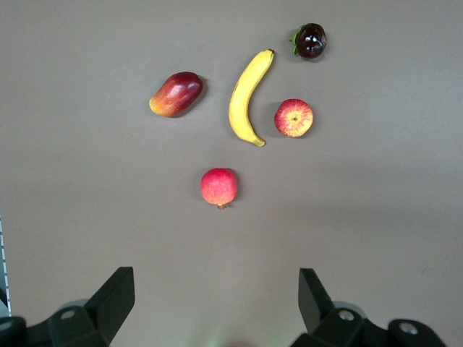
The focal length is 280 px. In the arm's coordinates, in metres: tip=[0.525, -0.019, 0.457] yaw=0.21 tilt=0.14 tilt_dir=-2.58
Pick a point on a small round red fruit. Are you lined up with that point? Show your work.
Small round red fruit: at (219, 182)
Spot straight below the gripper: (257, 175)
Offset right in the picture ≈ -0.074 m
Offset up in the picture ≈ -0.005 m
Picture right, in the arm's axes = (cos(yaw), sin(yaw)) = (cos(0.21), sin(0.21)) = (0.978, 0.208)
Picture up, in the arm's axes = (-sin(yaw), cos(yaw)) = (-0.208, 0.978)
Move = offset right * picture right + offset up * picture up = -0.074 * (0.978, 0.208) + (-0.005) * (-0.208, 0.978) = (-0.071, -0.020) m
New position = tip + move = (0.525, -0.019) + (-0.071, -0.020) = (0.454, -0.039) m
Distance to move = sqrt((-0.071)^2 + (-0.020)^2) = 0.074 m
Lined up (within 0.02 m)? 0.074 >= 0.02, so no
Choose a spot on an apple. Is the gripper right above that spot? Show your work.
Apple: at (293, 118)
Spot straight below the gripper: (257, 175)
Offset right in the picture ≈ 0.071 m
Offset up in the picture ≈ 0.118 m
Picture right, in the arm's axes = (cos(yaw), sin(yaw)) = (cos(0.21), sin(0.21)) = (0.978, 0.208)
Picture up, in the arm's axes = (-sin(yaw), cos(yaw)) = (-0.208, 0.978)
Move = offset right * picture right + offset up * picture up = 0.071 * (0.978, 0.208) + 0.118 * (-0.208, 0.978) = (0.045, 0.130) m
New position = tip + move = (0.525, -0.019) + (0.045, 0.130) = (0.570, 0.111) m
Distance to move = sqrt(0.045^2 + 0.130^2) = 0.138 m
Lined up (within 0.02 m)? 0.138 >= 0.02, so no
